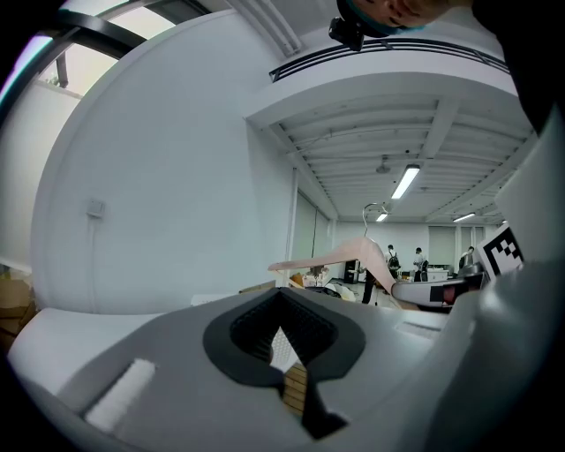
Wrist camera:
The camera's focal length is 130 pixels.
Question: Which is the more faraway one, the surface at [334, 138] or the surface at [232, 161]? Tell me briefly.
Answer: The farther one is the surface at [334, 138].

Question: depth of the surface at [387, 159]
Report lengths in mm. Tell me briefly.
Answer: About 1615 millimetres.

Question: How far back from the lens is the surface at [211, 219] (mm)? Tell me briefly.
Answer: 904 millimetres or so.

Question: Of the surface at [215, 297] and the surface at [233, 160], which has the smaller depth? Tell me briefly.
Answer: I'd say the surface at [215, 297].

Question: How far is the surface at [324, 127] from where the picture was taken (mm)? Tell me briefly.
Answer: Approximately 1368 millimetres.

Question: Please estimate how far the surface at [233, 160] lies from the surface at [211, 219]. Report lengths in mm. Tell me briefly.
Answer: It comes to 535 millimetres.

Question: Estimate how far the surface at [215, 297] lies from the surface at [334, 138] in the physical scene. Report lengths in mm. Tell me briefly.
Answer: Just about 2014 millimetres.

